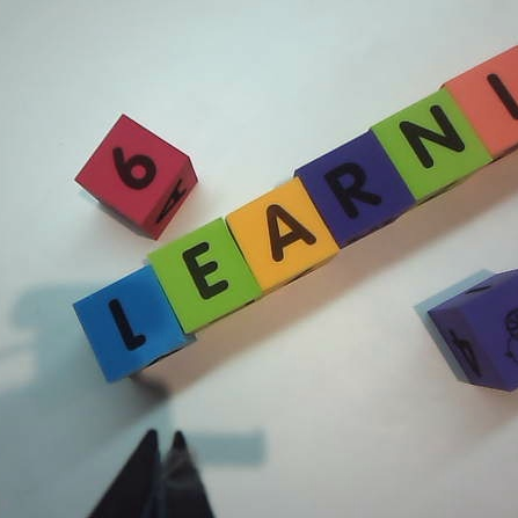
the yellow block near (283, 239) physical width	4.7 cm.
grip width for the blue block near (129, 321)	5.0 cm.
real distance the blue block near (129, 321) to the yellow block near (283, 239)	9.9 cm.
